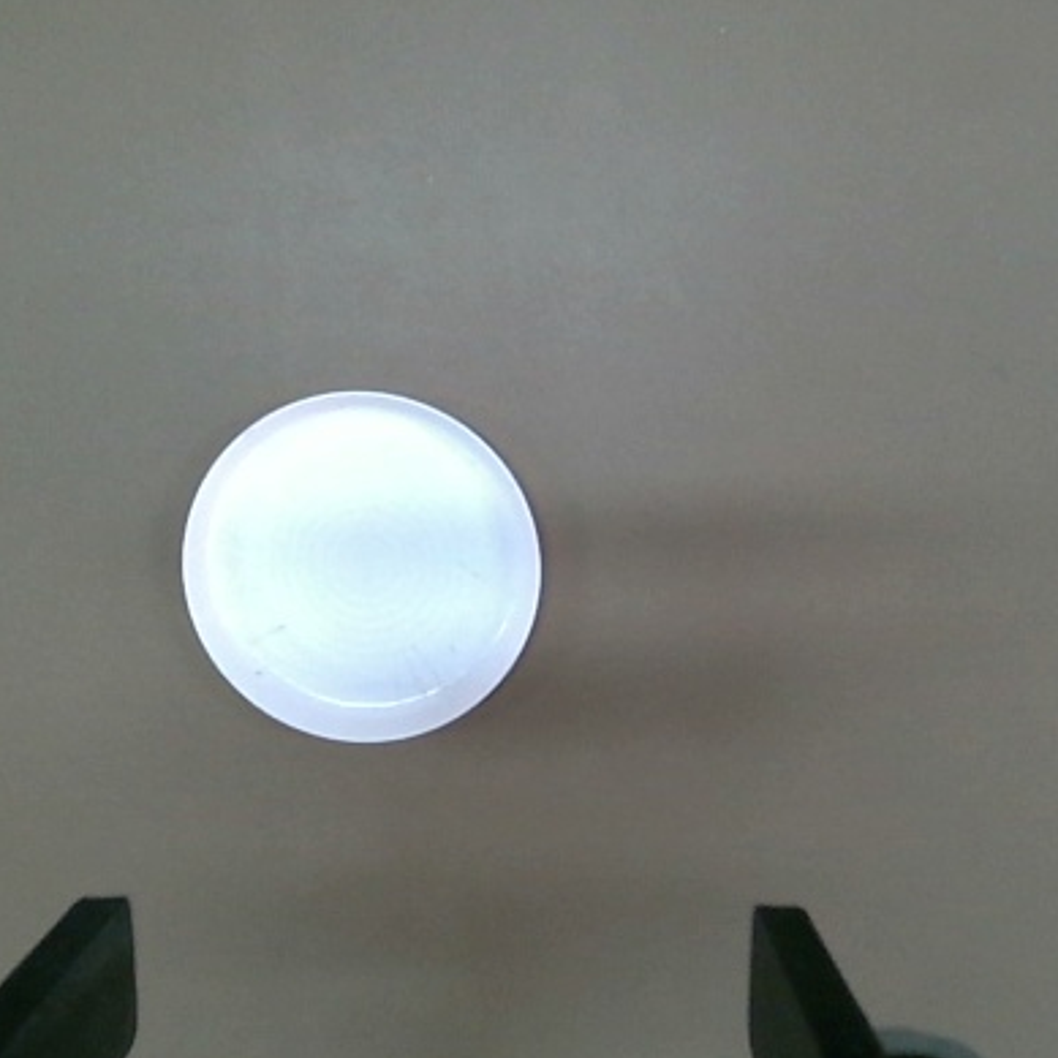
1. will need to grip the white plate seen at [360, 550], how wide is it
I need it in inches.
7.3 in
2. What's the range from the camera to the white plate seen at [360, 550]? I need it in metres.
0.558 m
